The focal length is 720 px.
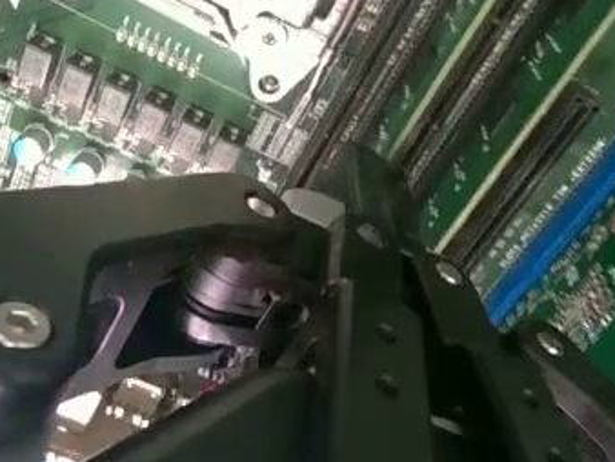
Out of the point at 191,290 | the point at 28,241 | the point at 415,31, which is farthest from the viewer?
the point at 415,31

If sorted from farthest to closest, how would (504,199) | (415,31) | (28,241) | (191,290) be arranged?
(504,199)
(415,31)
(191,290)
(28,241)

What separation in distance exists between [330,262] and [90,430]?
131 millimetres

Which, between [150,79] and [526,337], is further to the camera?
[150,79]

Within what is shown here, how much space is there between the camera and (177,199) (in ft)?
0.354

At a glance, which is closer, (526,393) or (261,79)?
(526,393)

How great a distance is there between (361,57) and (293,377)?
105mm

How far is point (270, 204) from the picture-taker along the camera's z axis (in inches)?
4.82

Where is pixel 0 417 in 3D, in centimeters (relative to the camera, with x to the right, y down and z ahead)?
(-2.9, 1.8, 6.8)

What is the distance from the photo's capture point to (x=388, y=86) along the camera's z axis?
17.8 centimetres

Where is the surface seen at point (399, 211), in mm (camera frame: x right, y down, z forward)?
(19, -4, 146)

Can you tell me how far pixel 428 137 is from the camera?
184mm

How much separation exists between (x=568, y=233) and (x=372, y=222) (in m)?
0.074

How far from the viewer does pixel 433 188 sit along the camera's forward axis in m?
0.192

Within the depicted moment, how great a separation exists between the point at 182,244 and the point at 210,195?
1.4 centimetres

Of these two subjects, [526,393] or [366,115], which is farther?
[366,115]

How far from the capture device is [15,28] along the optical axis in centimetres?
18.0

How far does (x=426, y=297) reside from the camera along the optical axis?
121mm

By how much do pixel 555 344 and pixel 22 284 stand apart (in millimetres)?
86

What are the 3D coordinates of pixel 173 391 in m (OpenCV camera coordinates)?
(-0.041, 0.050, 0.225)

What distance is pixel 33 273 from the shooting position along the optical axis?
0.080 metres

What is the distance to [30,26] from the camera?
0.179 m
